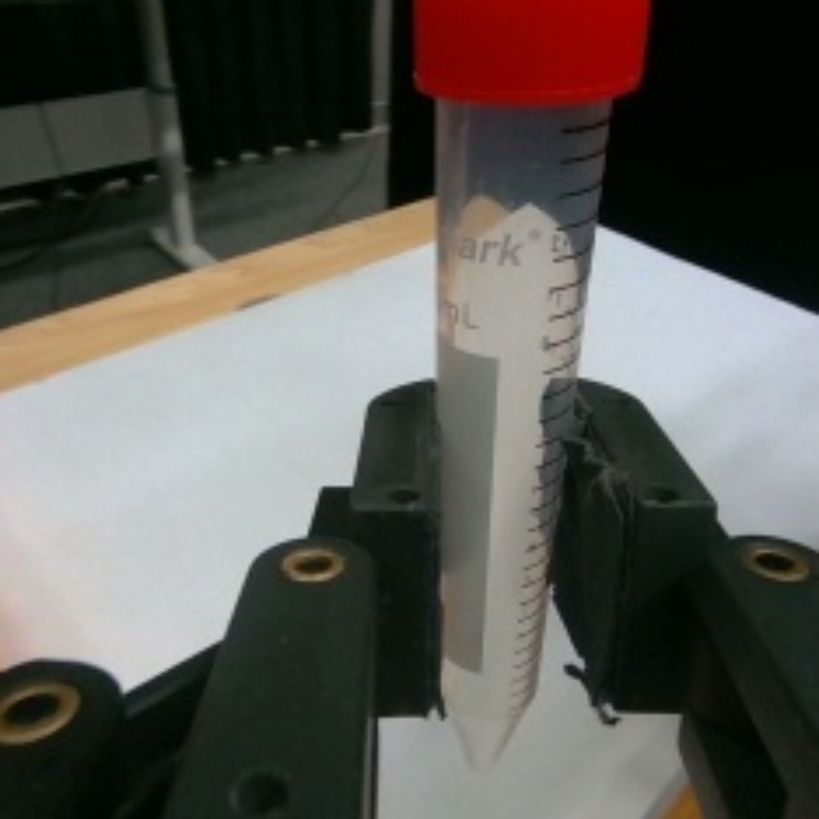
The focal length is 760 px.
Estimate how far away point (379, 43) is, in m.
2.471
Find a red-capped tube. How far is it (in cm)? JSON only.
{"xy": [505, 50], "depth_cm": 6.1}
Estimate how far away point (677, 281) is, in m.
0.519
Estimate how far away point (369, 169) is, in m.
2.407
